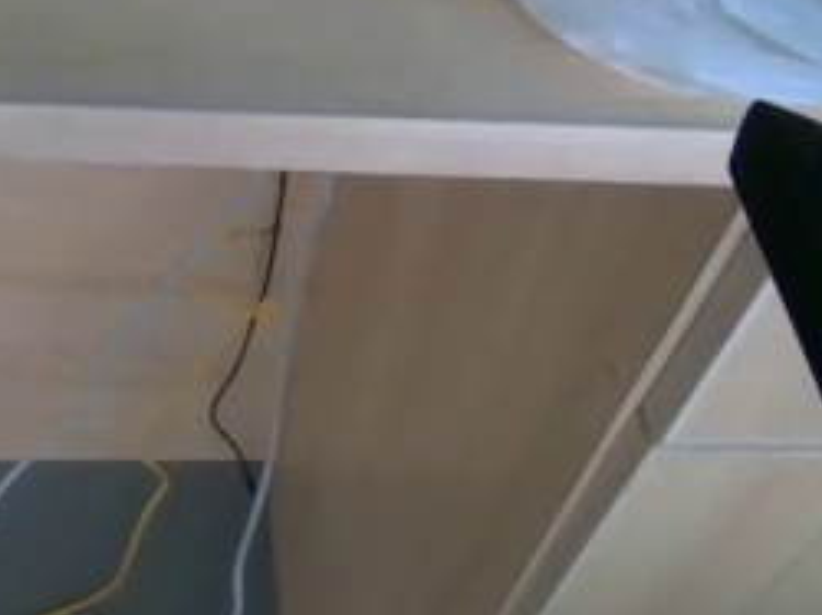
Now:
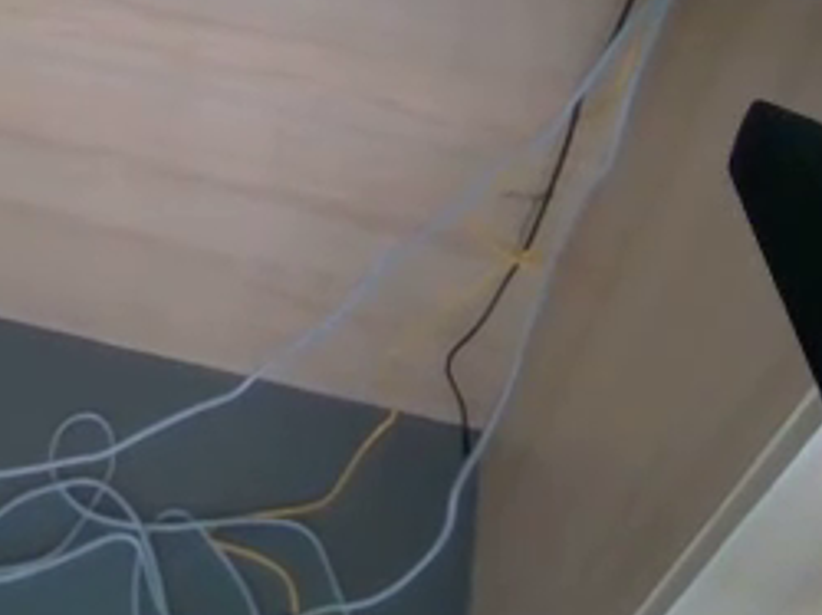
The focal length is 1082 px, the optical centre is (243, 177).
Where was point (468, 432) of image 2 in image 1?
[248, 466]
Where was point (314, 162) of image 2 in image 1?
[22, 239]
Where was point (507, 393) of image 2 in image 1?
[277, 428]
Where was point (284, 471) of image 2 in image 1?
[64, 562]
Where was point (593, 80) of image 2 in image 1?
hidden
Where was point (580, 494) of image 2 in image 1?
[358, 569]
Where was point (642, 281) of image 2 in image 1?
[380, 338]
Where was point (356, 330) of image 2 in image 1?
[114, 394]
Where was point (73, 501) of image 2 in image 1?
out of view
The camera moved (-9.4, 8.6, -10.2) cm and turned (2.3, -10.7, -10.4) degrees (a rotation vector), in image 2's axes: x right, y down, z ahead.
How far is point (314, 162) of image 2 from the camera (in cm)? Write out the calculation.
In image 1: (22, 239)
Lens distortion: small
Without the rotation = (22, 239) rotated by (-2.3, 10.7, 10.4) degrees = (214, 259)
Disparity in x = 214 - 314 = -100 px
Pixels from centre = 214 - 243 = -29 px
Depth = (focal length * move right - pixels from centre * move ahead) / disparity = (1082 * (-9.4) - (-29) * (-10.2)) / (-100) = (-10170.8 - 295.8) / (-100) = -10466.6 / (-100) = 104.7 cm
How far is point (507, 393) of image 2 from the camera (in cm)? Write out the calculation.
In image 1: (277, 428)
Lens distortion: small
Without the rotation = (277, 428) rotated by (-2.3, 10.7, 10.4) degrees = (431, 500)
Disparity in y = 500 - 393 = 107 px
Pixels from centre = 500 - 177 = 323 px
Depth = (focal length * move down - pixels from centre * move ahead) / disparity = (1082 * 8.6 - 323 * (-10.2)) / 107 = (9305.2 - (-3294.6)) / 107 = 12599.8 / 107 = 117.8 cm
